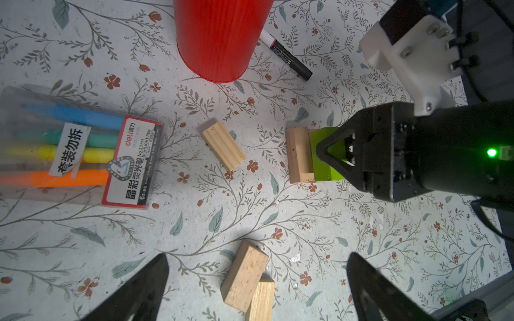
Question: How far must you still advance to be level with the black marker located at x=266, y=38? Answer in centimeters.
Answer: About 27.9 centimeters, forward only.

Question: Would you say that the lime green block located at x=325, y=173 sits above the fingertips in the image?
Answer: Yes.

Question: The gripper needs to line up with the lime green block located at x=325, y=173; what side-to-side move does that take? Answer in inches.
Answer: From here, 3.5 inches to the right.

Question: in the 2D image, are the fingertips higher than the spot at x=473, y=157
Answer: No.

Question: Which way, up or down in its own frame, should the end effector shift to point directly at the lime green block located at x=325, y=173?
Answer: Go down.

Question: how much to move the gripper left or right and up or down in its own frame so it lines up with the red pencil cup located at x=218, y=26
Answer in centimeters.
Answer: It's 3.5 centimeters to the left and 11.8 centimeters up.

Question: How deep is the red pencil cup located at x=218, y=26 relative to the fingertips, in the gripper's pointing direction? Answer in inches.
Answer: Close to 6.0 inches.

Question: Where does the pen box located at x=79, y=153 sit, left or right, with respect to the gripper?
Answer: Left, no doubt.

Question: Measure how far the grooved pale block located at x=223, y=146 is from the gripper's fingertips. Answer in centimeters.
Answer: Around 16.4 centimeters, I'd say.

